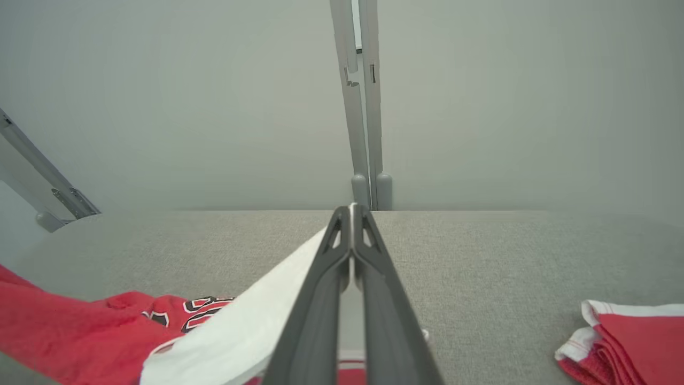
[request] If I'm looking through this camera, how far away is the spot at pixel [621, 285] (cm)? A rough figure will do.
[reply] About 27 centimeters
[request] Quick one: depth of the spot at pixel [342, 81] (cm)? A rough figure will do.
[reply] About 55 centimeters
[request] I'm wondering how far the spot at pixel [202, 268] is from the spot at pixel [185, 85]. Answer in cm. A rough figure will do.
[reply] About 45 centimeters
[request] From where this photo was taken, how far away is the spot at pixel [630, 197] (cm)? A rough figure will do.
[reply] About 63 centimeters
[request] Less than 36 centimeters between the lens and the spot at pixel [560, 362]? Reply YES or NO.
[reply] YES
